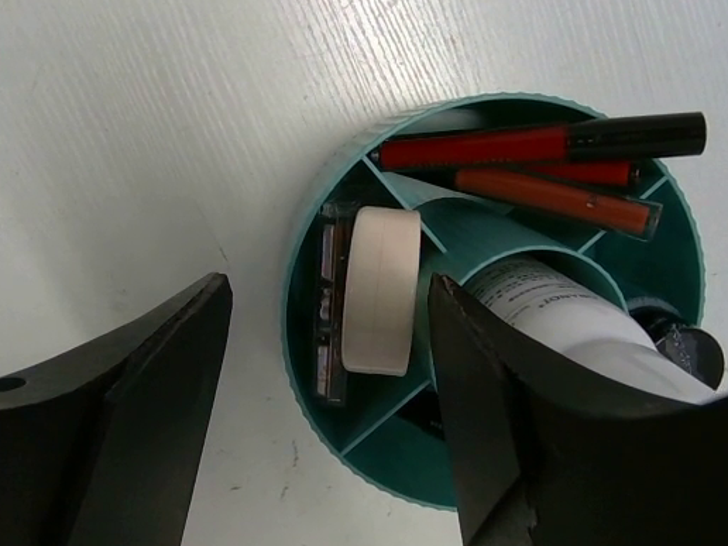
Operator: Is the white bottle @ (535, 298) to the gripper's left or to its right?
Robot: right
